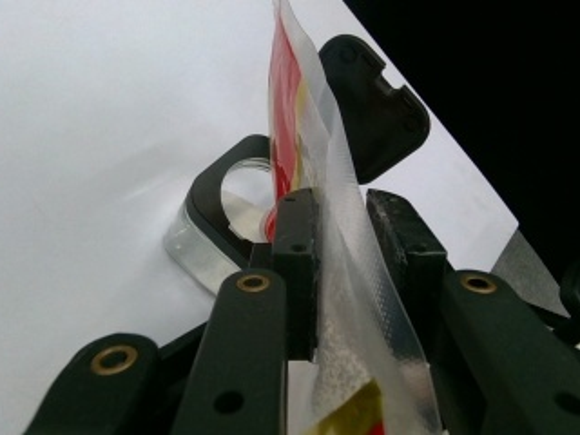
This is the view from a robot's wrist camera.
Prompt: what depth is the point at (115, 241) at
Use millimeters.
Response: 263 millimeters

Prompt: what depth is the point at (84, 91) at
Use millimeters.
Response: 291 millimeters

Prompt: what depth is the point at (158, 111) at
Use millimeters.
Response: 313 millimeters

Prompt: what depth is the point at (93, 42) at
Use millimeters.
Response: 309 millimeters

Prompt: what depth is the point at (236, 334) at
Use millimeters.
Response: 63 millimeters

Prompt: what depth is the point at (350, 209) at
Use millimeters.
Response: 90 millimeters

